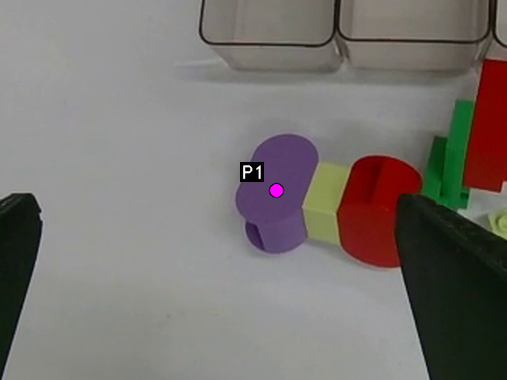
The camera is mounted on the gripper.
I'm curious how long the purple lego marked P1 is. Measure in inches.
The span of the purple lego marked P1 along its longest direction is 2.7 inches.
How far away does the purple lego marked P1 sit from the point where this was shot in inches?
From where the picture was taken, the purple lego marked P1 is about 13.1 inches away.
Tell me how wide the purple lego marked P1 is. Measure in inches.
To grasp the purple lego marked P1, the gripper must open about 1.5 inches.
